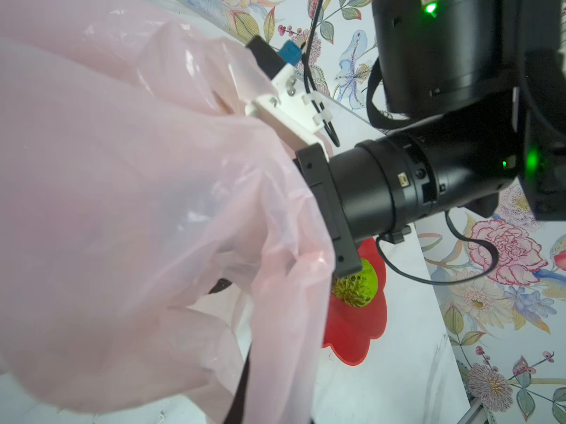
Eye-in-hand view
### how far away is the green round fruit located at x=358, y=290 from the red flower-shaped plate located at x=361, y=330
Measure in metres. Answer in JSON.
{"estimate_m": 0.054}

### From this vantage point, how far off is the green round fruit located at x=358, y=290 (metres)? Answer in JSON.
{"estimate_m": 0.349}

### Relative to the camera, is the red flower-shaped plate located at x=361, y=330 nearer than point x=547, y=193? Answer in JSON.
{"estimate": false}

### quick check: point x=415, y=131 or point x=491, y=20 closer to cam? Answer in JSON.
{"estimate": "point x=491, y=20"}

### depth from camera for point x=421, y=51
Measure in metres. Answer in JSON.
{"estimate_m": 0.113}

### How far is point x=346, y=162 from me, looking through this camera (metres)? Answer in JSON.
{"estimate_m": 0.137}

### Could you estimate how far point x=543, y=184 is from the camera (metres)? Answer in JSON.
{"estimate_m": 0.113}

### Along the viewing direction, how far away is point x=499, y=53 (metres)? Answer in JSON.
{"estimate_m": 0.111}

